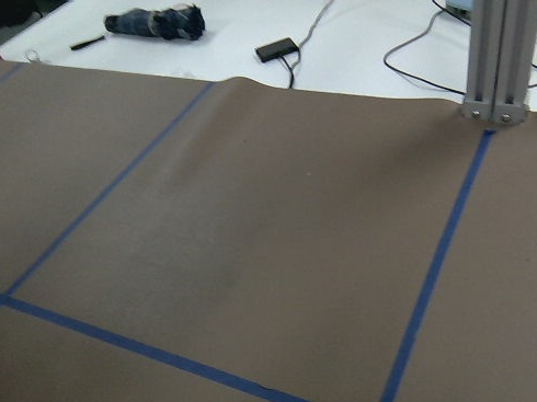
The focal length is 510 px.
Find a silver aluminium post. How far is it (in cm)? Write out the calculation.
Pixel: (494, 66)
Edge pixels: (468, 59), (533, 65)
Apparent size = sqrt((533 - 468)^2 + (65 - 59)^2) = 65 px
Actual size: about 6.5 cm
Distance = focal length * actual size / apparent size = 510 * 6.5 / 65 = 51.0 cm
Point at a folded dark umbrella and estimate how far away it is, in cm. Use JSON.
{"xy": [156, 22], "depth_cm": 105.6}
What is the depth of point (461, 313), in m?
0.419
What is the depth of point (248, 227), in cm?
52.2
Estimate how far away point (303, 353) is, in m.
0.418
